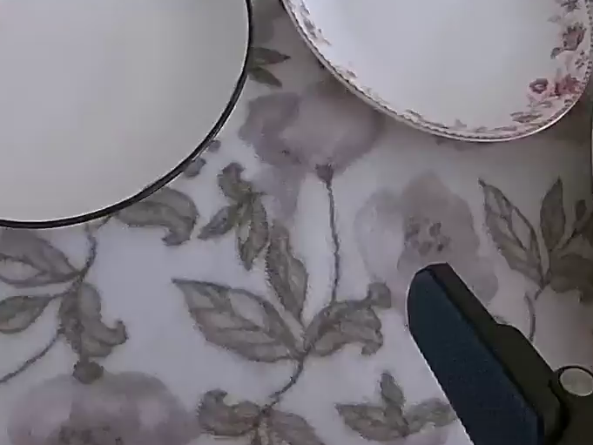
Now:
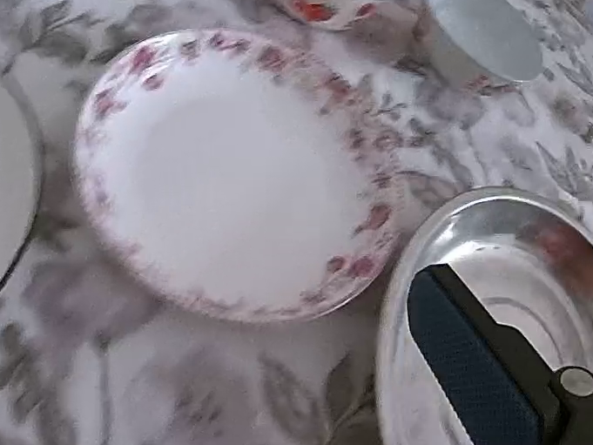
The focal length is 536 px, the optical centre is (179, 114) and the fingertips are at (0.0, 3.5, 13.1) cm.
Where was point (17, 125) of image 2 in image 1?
out of view
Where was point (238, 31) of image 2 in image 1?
out of view
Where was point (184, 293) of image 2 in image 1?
[406, 113]
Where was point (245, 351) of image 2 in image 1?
[466, 175]
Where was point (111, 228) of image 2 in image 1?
[325, 54]
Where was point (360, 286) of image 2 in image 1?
[568, 103]
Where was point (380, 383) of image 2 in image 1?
out of view
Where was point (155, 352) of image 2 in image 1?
[379, 182]
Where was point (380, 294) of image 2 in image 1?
[587, 115]
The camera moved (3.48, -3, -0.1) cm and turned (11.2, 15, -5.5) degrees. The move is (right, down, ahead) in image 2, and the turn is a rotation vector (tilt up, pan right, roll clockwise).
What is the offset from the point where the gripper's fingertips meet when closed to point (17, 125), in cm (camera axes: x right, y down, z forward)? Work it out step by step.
In image 1: out of view, so can't triangulate
Depth ≈ 25.6 cm
Right of the camera ≈ -8.0 cm
Down from the camera ≈ 0.5 cm
Offset = (right, down, depth) - fingertips = (-8.0, 0.5, 25.6) - (0.0, 3.5, 13.1) = (-8.0, -3.0, 12.5) cm
Between the fingers? no
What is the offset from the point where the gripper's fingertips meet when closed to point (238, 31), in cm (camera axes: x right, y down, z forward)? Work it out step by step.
In image 1: out of view, so can't triangulate
Depth ≈ 32.5 cm
Right of the camera = (x - centre x) × depth / focal length = (238 - 179) × 32.5 / 536 = 3.6 cm
Down from the camera = (y - centre y) × depth / focal length = (31 - 114) × 32.5 / 536 = -5.0 cm
Offset = (right, down, depth) - fingertips = (3.6, -5.0, 32.5) - (0.0, 3.5, 13.1) = (3.6, -8.5, 19.4) cm
Between the fingers? no
